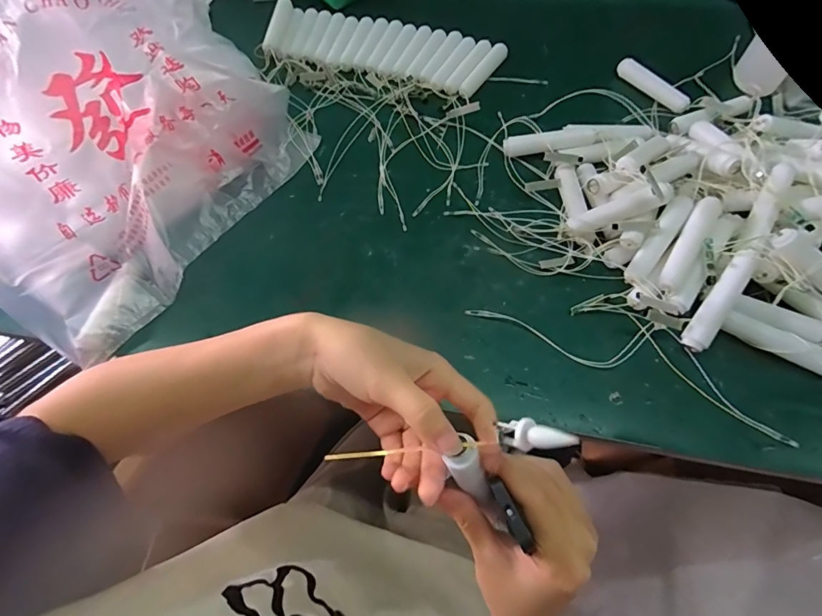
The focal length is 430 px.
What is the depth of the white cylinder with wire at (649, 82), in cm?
47.0
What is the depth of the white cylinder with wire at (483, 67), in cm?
50.3
